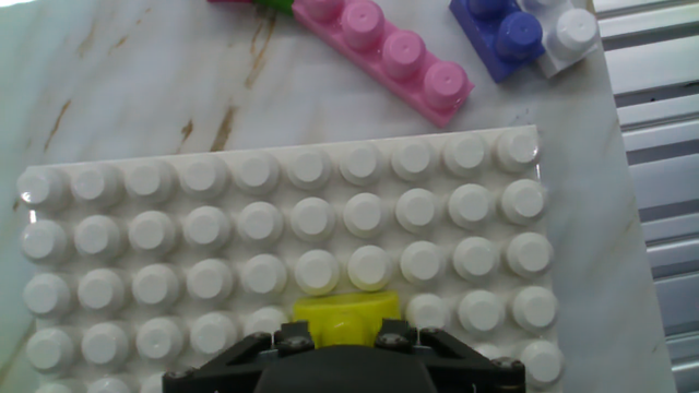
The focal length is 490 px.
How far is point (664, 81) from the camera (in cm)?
34.0
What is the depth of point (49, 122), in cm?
33.4
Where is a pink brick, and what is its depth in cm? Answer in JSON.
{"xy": [428, 81], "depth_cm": 29.9}
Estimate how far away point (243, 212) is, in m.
0.29
